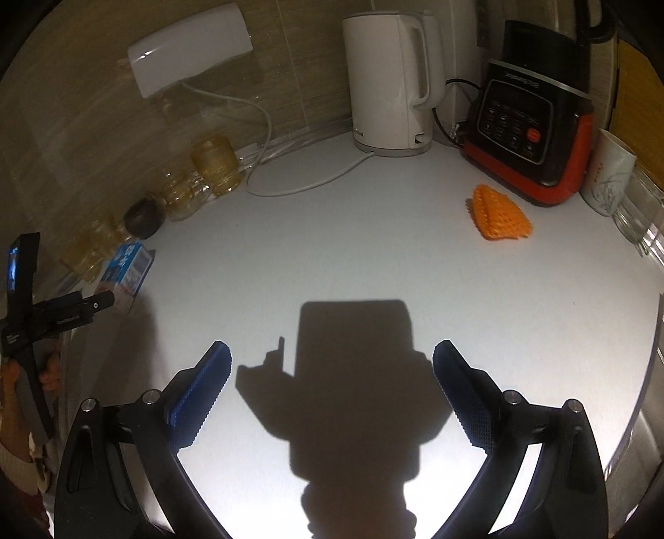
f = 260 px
Question: Identify whichever of the surface at (508, 373) and the white kettle near (392, 79) lies farther from the camera.
Answer: The white kettle near (392, 79)

Question: distance from camera to the surface at (243, 419)?
Answer: 18.0 cm

Question: Would you say the surface at (182, 240) sits under 60 cm away from the camera? Reply YES or NO.
Answer: YES

Question: Based on this photo, what's the distance between the white kettle near (392, 79) and the surface at (311, 228)?
Answer: 25.7 cm

